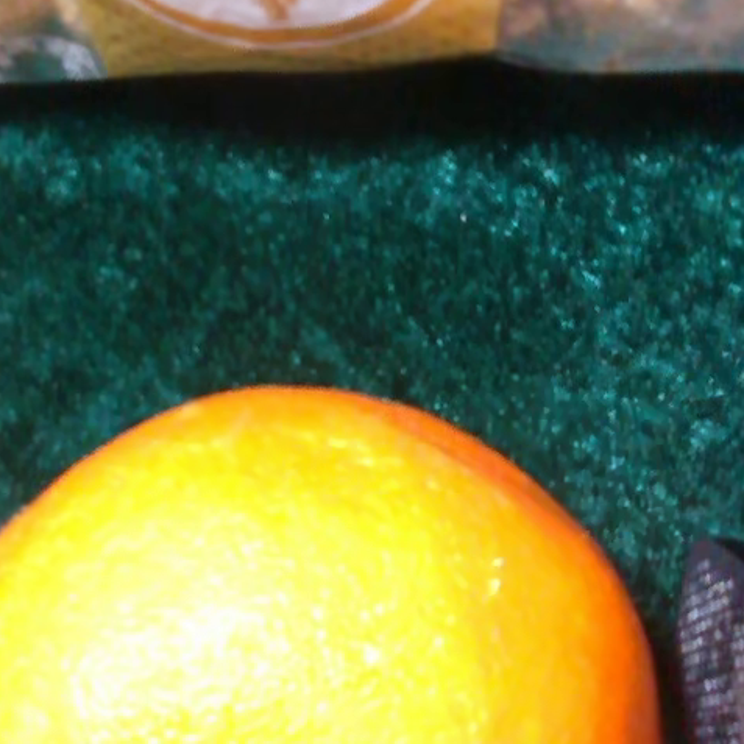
Centering the claw on the orange at (292, 571) means moving it 0.4 cm to the left and 2.9 cm up.
